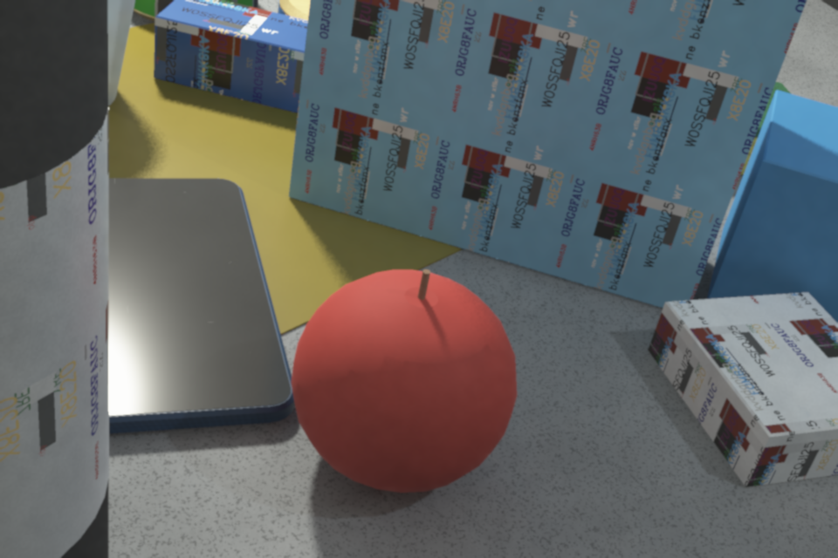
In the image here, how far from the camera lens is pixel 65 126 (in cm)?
21.7

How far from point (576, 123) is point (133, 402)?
8.30 inches

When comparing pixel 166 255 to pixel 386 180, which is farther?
pixel 386 180

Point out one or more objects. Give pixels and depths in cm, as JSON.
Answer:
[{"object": "phone", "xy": [189, 310], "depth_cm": 42.3}]

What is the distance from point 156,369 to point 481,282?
0.515 ft

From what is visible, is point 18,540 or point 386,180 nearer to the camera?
point 18,540

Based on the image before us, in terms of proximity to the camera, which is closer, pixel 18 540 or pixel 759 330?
pixel 18 540

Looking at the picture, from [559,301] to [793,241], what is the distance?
10.2 centimetres

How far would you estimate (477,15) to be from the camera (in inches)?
17.46

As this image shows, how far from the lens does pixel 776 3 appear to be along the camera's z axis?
409 millimetres

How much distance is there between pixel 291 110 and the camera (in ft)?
1.921

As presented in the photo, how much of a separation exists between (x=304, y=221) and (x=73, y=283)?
26.4cm

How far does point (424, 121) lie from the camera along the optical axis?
47.5 cm

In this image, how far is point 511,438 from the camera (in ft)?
1.338

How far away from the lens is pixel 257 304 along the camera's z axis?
1.421 feet

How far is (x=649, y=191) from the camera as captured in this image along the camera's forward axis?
46.3cm

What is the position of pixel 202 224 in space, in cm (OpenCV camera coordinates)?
(-9.3, -2.3, 47.2)

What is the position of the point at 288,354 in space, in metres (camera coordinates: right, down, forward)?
(-0.051, 0.029, 0.426)
